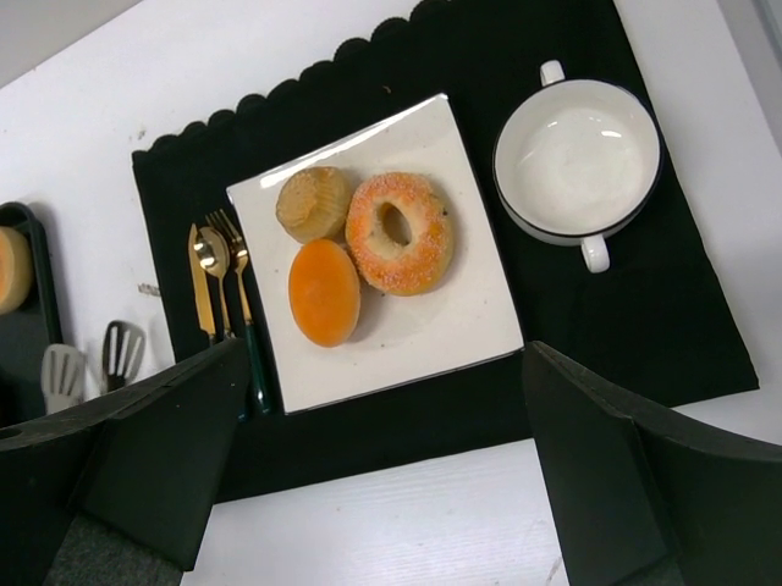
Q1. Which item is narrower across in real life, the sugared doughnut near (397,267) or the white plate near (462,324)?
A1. The sugared doughnut

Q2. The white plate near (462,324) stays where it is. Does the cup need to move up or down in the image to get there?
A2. Down

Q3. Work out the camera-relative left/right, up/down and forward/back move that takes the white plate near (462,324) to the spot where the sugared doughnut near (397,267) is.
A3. Left by 5.0 centimeters; up by 4.3 centimeters; back by 1.1 centimeters

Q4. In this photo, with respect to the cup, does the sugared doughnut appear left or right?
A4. Left

